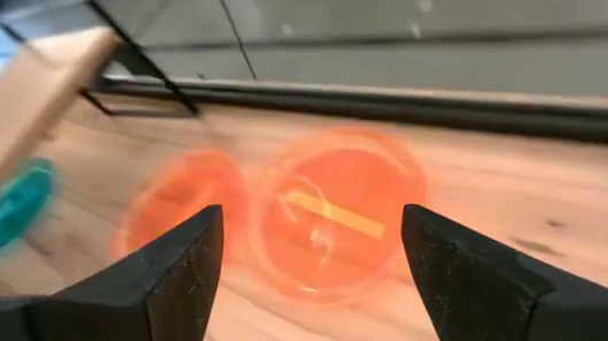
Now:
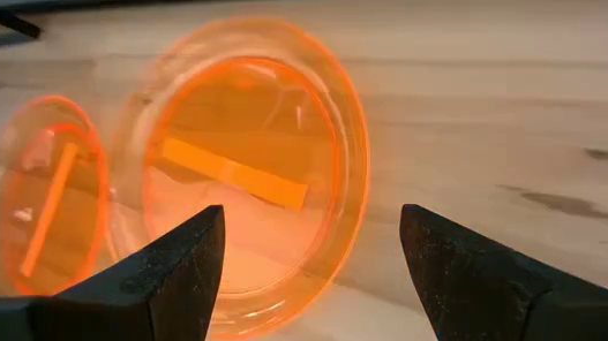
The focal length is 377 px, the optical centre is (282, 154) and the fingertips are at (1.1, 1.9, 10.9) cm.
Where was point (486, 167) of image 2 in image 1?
[492, 223]
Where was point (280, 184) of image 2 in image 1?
[367, 222]
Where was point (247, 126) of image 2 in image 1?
[349, 187]
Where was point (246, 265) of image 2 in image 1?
[333, 266]
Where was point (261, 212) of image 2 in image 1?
[350, 237]
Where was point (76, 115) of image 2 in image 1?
[222, 167]
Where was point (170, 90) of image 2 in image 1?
[296, 161]
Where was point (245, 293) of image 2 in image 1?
[329, 282]
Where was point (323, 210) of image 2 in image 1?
[393, 238]
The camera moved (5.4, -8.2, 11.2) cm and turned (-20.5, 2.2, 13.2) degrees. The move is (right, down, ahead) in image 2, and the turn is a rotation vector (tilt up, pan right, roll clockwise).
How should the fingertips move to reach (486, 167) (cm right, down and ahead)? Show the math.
Match in image 1: (492, 223)
Lens distortion: small
Without the rotation = (492, 223) rotated by (20.5, -2.2, -13.2) degrees = (472, 39)
Parallax in y = 39 - 167 = -128 px
Pixels from centre = 39 - 154 = -115 px
Depth = (focal length × move down - pixels from centre × move ahead) / parallax = (377 × (-8.2) - (-115) × 11.2) / (-128) = (-3091.4 - (-1288)) / (-128) = -1803.4 / (-128) = 14.1 cm
Right of the camera = (x - centre x) × depth / focal length = (486 - 282) × 14.1 / 377 = 7.6 cm
Down from the camera = (y - centre y) × depth / focal length = (167 - 154) × 14.1 / 377 = 0.5 cm
Offset = (right, down, depth) - fingertips = (7.6, 0.5, 14.1) - (1.1, 1.9, 10.9) = (6.5, -1.4, 3.2) cm
Between the fingers? no
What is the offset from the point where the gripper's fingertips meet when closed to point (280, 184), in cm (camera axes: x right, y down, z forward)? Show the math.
Match in image 1: (367, 222)
Lens distortion: small
Without the rotation = (367, 222) rotated by (20.5, -2.2, -13.2) degrees = (350, 67)
Parallax in y = 67 - 184 = -117 px
Pixels from centre = 67 - 154 = -87 px
Depth = (focal length × move down - pixels from centre × move ahead) / parallax = (377 × (-8.2) - (-87) × 11.2) / (-117) = (-3091.4 - (-974.4)) / (-117) = -2117 / (-117) = 18.1 cm
Right of the camera = (x - centre x) × depth / focal length = (280 - 282) × 18.1 / 377 = -0.1 cm
Down from the camera = (y - centre y) × depth / focal length = (184 - 154) × 18.1 / 377 = 1.4 cm
Offset = (right, down, depth) - fingertips = (-0.1, 1.4, 18.1) - (1.1, 1.9, 10.9) = (-1.2, -0.5, 7.2) cm
Between the fingers? no
